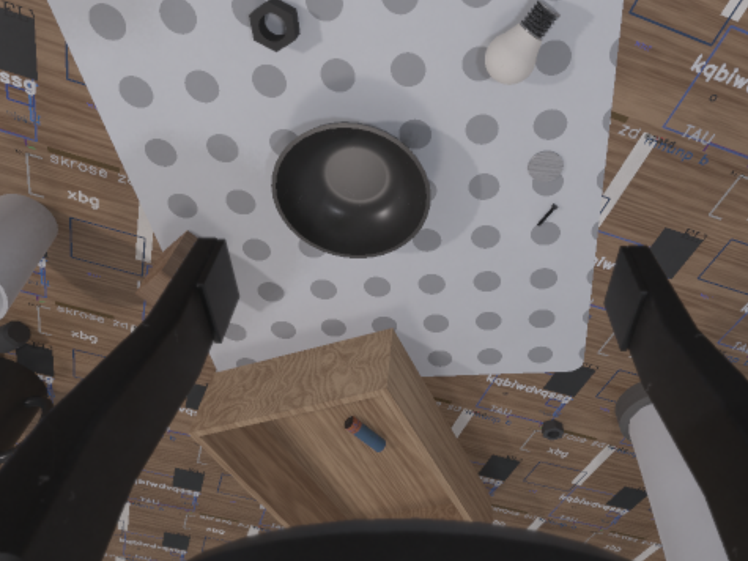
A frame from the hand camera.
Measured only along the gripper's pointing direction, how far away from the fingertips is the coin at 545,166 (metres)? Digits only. 0.22
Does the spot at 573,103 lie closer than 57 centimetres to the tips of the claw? yes
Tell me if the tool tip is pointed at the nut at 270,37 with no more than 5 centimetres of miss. no
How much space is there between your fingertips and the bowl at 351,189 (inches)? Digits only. 10
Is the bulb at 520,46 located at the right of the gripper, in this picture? yes
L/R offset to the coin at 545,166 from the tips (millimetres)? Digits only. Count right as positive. +85
